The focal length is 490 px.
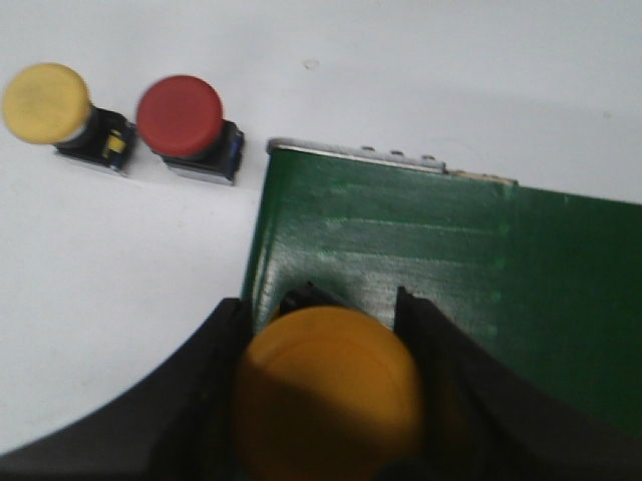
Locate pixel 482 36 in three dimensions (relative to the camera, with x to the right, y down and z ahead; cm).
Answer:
(9.8, -11.2, 30.5)

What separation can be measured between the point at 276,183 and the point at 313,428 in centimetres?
13.6

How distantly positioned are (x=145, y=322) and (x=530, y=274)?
199mm

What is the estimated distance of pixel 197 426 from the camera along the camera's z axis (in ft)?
0.257

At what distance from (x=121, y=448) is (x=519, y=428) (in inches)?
2.08

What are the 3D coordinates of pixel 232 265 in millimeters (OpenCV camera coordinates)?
(-51, 26, 278)

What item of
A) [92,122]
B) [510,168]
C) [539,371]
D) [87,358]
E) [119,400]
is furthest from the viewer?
[510,168]

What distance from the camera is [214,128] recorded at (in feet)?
0.708

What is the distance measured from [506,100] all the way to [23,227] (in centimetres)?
29.0

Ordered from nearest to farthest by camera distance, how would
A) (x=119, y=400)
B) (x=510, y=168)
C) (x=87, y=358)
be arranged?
(x=119, y=400) < (x=87, y=358) < (x=510, y=168)

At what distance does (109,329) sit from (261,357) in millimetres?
204

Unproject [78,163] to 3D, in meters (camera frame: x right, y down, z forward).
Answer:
(-0.135, -0.030, 0.276)

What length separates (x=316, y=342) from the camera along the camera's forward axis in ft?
0.326

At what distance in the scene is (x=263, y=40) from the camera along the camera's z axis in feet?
0.990

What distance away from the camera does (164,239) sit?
0.280m

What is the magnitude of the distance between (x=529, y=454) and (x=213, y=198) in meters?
0.242

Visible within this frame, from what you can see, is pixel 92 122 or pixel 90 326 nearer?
pixel 92 122

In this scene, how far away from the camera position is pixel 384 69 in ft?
0.983

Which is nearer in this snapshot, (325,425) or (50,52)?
(325,425)

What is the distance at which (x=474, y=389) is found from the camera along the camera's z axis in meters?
0.081

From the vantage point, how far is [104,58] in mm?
298

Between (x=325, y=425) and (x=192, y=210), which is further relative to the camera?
(x=192, y=210)

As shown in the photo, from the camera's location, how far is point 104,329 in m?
0.272
